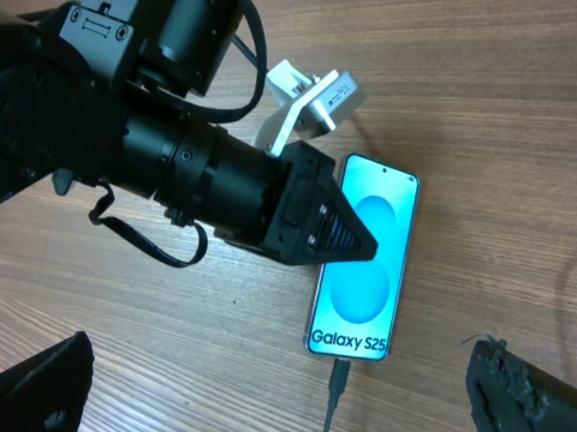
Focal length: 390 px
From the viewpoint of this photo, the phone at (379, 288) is 291mm away.
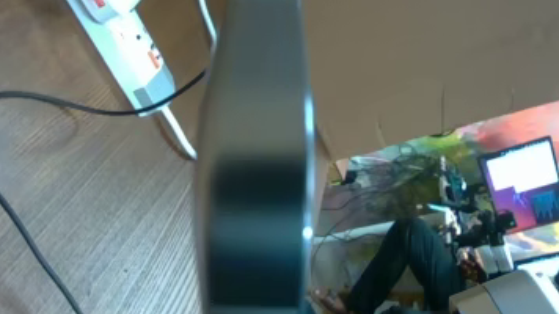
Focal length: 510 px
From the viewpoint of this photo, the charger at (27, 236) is 360mm away.
